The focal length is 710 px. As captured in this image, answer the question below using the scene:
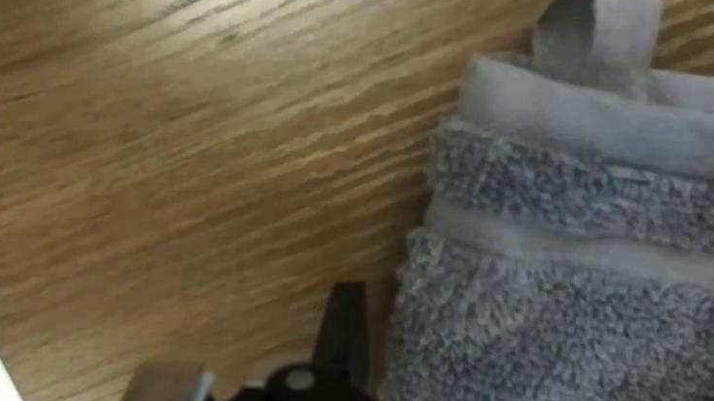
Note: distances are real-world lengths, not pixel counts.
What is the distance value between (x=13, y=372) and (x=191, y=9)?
98mm

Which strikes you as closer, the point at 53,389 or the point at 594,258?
the point at 594,258

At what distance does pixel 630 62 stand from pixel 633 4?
0.012 meters

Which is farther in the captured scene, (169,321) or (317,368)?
(169,321)

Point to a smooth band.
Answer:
(582, 253)

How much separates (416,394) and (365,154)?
2.17 inches

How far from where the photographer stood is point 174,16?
0.163m

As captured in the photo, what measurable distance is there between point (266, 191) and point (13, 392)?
0.266ft

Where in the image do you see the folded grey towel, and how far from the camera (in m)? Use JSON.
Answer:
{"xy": [578, 353], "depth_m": 0.148}

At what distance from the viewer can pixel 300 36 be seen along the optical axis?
0.160 meters

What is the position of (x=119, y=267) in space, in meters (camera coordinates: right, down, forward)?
(-0.055, 0.016, 0.174)

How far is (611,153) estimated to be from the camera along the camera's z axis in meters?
0.142

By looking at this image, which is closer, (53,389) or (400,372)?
(400,372)

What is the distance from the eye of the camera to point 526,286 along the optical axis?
148 mm

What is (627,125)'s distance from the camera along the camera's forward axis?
0.140m

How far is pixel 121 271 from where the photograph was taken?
17.4 cm

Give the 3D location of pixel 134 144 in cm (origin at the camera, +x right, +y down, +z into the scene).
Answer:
(-5.0, -1.3, 16.9)

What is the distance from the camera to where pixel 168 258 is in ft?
0.563

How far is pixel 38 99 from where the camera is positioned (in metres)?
0.170
